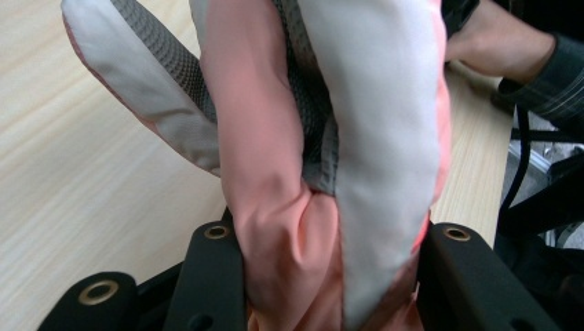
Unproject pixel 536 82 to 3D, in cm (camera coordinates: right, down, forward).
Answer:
(23.9, -8.2, 29.0)

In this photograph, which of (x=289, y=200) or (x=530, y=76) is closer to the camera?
(x=289, y=200)

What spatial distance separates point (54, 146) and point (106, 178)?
1.56 inches

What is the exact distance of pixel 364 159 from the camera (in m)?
0.060

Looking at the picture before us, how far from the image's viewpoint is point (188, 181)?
8.42 inches

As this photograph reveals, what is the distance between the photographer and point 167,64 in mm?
72

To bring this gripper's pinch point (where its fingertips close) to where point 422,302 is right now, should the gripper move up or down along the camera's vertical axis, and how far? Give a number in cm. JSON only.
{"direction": "down", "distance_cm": 2.7}

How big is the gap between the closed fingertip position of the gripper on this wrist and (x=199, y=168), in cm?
13.2

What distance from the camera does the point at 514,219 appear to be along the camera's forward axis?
489 mm

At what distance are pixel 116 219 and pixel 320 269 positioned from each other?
0.174 m

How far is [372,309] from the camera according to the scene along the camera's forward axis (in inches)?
2.79

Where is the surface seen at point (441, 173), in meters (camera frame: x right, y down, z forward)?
(0.032, 0.002, 0.064)

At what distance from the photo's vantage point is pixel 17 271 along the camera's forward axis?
168 mm

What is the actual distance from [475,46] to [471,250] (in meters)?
0.284

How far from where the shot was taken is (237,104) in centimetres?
6.4

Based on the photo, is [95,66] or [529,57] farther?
[529,57]

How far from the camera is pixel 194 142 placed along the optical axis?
0.081 metres

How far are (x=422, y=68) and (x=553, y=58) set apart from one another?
32.4 centimetres

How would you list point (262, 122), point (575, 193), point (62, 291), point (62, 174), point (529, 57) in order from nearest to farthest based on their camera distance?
point (262, 122) < point (62, 291) < point (62, 174) < point (529, 57) < point (575, 193)

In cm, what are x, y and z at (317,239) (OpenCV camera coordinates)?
(0.5, 1.6, 6.4)

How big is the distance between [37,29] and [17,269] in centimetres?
17.4

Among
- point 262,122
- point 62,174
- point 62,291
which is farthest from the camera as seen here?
point 62,174

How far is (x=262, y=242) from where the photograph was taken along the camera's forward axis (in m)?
0.067

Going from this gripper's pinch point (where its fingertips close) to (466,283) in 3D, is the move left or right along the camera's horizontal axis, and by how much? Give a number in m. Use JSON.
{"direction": "right", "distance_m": 0.024}

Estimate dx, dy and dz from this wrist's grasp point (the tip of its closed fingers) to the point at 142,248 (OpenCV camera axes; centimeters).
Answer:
(-10.5, 4.5, 7.6)

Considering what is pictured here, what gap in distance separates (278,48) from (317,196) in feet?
0.108
